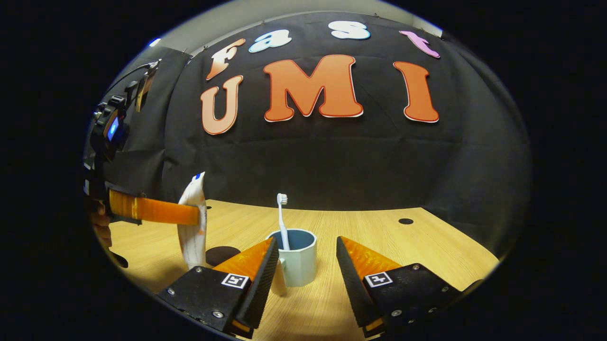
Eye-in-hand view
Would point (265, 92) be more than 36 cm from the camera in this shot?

Yes

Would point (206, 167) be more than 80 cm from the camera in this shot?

No

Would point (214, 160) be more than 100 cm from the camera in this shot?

No

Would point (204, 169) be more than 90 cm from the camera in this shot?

No

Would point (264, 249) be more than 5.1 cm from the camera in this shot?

Yes

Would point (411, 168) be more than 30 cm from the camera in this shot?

Yes

